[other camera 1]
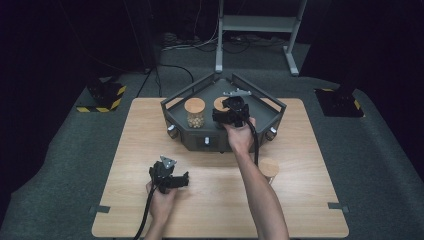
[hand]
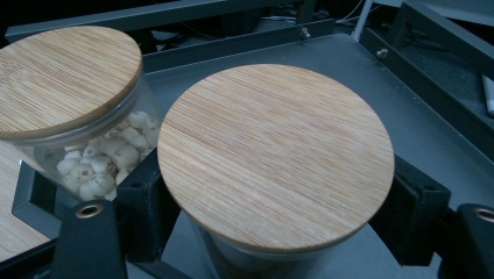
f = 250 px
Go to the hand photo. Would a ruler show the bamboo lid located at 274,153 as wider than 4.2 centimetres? Yes
